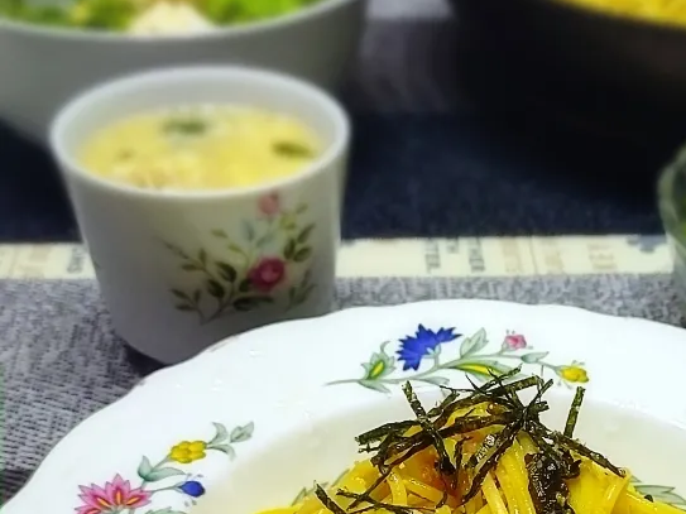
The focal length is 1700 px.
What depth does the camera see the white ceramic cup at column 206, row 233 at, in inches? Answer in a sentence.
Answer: In this image, the depth of the white ceramic cup at column 206, row 233 is roughly 17.5 inches.
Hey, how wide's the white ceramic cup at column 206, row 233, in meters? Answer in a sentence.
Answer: Side to side, the width of the white ceramic cup at column 206, row 233 is about 0.085 meters.
